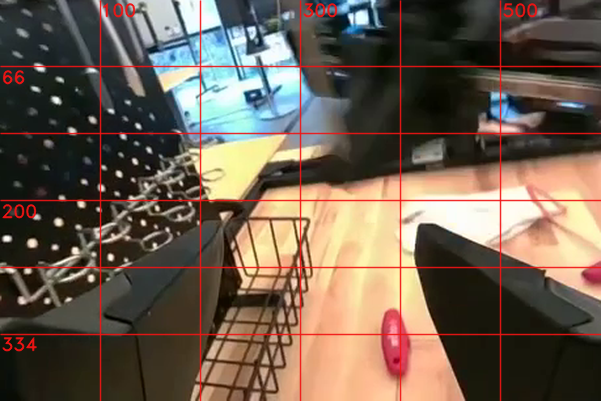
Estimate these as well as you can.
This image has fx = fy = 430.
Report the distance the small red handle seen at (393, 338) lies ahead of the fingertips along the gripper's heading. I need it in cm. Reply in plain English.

23 cm ahead.

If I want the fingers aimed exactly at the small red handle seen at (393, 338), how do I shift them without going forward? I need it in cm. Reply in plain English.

Move the gripper 10 cm right and 24 cm down.

